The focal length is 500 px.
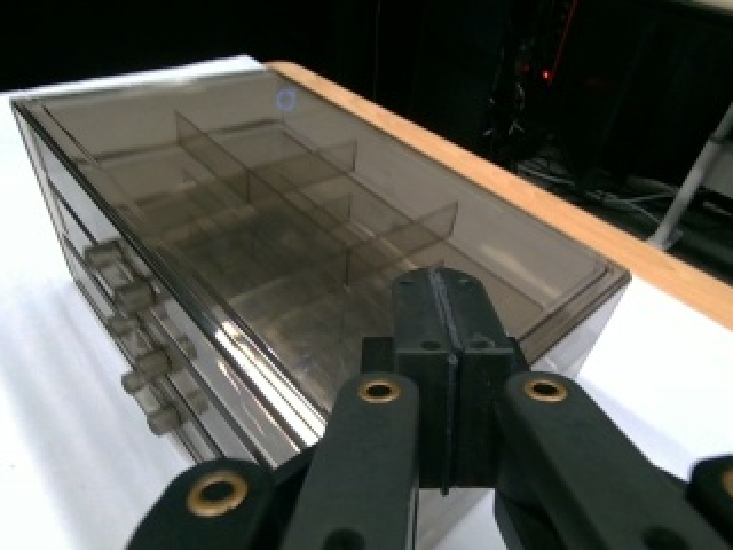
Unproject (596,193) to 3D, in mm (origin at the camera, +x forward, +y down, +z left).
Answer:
(1874, -314, -890)

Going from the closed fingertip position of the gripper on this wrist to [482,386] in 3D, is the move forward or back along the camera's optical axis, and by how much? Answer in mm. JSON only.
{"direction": "back", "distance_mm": 34}

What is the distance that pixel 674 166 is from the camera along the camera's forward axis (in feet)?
5.92

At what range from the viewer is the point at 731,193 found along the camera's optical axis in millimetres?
1407

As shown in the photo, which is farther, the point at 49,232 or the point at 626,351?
the point at 49,232

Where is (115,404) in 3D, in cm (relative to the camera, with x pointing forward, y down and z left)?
(22.8, 5.8, 11.2)

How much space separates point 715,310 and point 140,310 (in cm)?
38.0

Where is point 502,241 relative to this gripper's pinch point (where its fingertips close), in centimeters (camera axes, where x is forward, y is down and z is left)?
(9.9, -2.3, -4.4)

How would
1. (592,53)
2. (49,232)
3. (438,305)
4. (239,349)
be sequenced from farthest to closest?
(592,53)
(49,232)
(239,349)
(438,305)

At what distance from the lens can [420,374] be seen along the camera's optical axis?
0.08 metres

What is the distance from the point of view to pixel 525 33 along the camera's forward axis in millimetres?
1701

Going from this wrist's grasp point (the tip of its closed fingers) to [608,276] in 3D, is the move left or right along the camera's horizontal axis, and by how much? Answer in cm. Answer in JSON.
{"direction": "right", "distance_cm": 7.2}

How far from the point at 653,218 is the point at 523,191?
159.1 cm

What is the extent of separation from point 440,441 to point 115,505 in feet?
0.56

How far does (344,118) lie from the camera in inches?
10.52

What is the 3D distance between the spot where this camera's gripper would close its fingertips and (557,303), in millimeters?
66

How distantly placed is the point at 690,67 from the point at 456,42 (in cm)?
83.8

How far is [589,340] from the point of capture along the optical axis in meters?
0.18

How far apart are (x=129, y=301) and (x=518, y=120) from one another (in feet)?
6.73

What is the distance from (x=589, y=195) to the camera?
186.8 cm

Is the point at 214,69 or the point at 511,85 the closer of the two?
the point at 214,69

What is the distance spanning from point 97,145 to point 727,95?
197.5cm

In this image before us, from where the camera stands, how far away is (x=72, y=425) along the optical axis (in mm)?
218

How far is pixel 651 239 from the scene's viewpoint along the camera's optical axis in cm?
162.0

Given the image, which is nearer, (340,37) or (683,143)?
(340,37)

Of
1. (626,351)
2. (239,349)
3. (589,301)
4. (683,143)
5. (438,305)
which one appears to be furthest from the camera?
(683,143)

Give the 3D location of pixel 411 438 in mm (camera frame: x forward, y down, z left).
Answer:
(61, 20, -6)
